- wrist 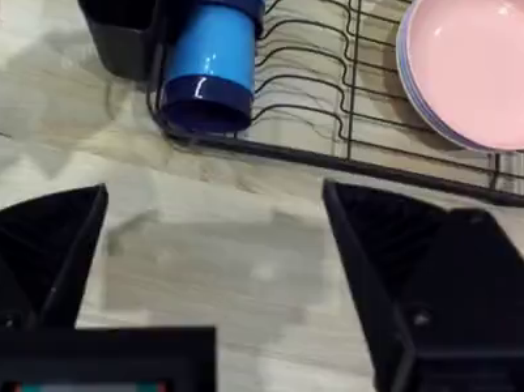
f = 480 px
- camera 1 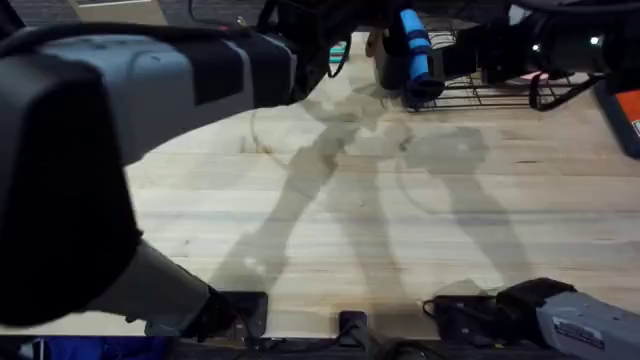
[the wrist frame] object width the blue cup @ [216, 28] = 6.6 cm
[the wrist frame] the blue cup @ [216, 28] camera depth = 37.2 cm
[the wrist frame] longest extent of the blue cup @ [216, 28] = 10.3 cm
